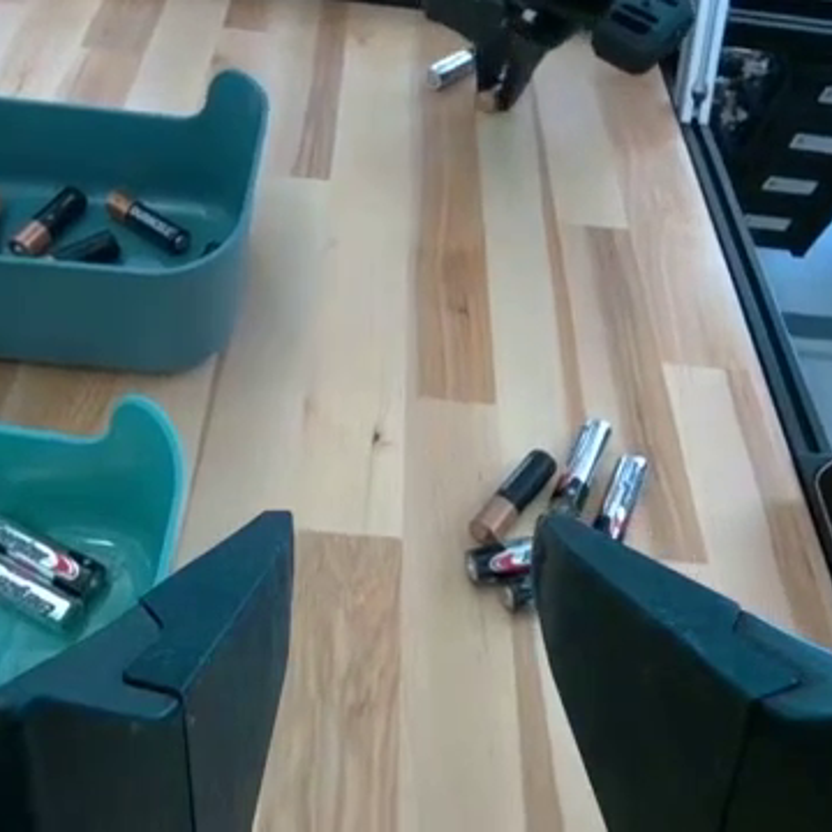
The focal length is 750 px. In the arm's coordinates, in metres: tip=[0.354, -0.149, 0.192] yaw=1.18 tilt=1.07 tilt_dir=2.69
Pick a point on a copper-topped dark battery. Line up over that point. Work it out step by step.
Copper-topped dark battery: pixel (525, 481)
Where the gripper would land: below the image
Error right in the image ~ 0.080 m
Error up in the image ~ 0.132 m
Image right, in the arm's axes = (cos(yaw), sin(yaw)) = (cos(1.18), sin(1.18)) = (0.381, 0.925)
Image up, in the arm's axes = (-sin(yaw), cos(yaw)) = (-0.925, 0.381)
Move = error right * image right + error up * image up = 0.080 * (0.381, 0.925) + 0.132 * (-0.925, 0.381) = (-0.092, 0.124) m
Goal = tip + move = (0.354, -0.149) + (-0.092, 0.124) = (0.262, -0.025) m
Length of the move = sqrt((-0.092)**2 + 0.124**2) = 0.154 m
Lined up to begin with (within 0.02 m)? 0.154 >= 0.02, so no
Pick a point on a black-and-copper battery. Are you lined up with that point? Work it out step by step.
Black-and-copper battery: pixel (130, 211)
Where the gripper would land: below the image
Error right in the image ~ -0.111 m
Error up in the image ~ 0.279 m
Image right, in the arm's axes = (cos(yaw), sin(yaw)) = (cos(1.18), sin(1.18)) = (0.381, 0.925)
Image up, in the arm's axes = (-sin(yaw), cos(yaw)) = (-0.925, 0.381)
Move = error right * image right + error up * image up = -0.111 * (0.381, 0.925) + 0.279 * (-0.925, 0.381) = (-0.300, 0.004) m
Goal = tip + move = (0.354, -0.149) + (-0.300, 0.004) = (0.054, -0.145) m
Length of the move = sqrt((-0.300)**2 + 0.004**2) = 0.300 m
Lined up (within 0.02 m)? 0.300 >= 0.02, so no
